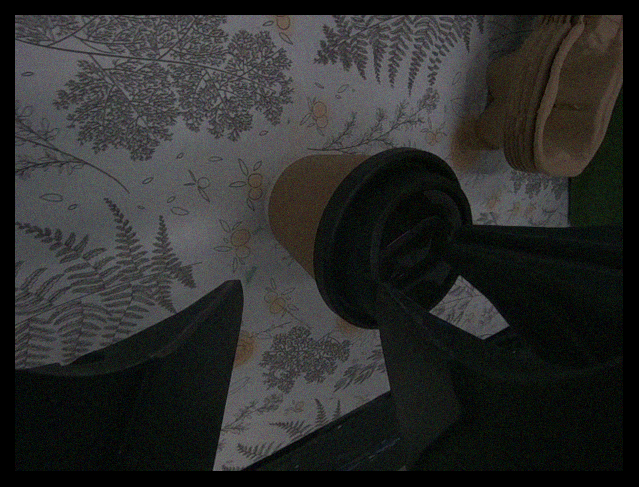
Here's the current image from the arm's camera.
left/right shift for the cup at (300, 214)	0.4 cm to the left.
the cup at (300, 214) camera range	18.2 cm.
